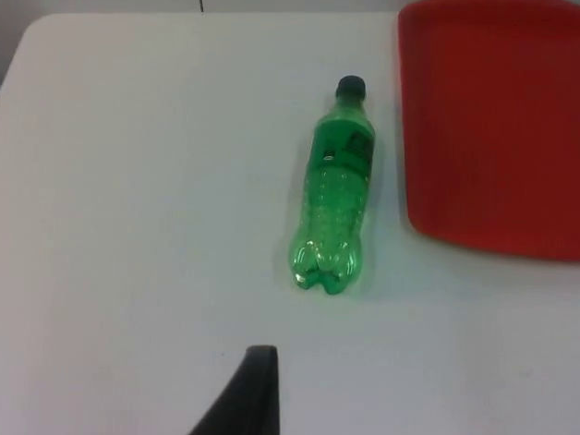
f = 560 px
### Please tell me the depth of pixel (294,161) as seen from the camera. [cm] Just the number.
57.4

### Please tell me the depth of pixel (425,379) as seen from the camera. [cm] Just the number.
44.1

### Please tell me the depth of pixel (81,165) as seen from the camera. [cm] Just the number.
56.9

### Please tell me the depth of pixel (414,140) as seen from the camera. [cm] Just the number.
58.1

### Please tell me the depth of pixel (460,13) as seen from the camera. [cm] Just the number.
70.2

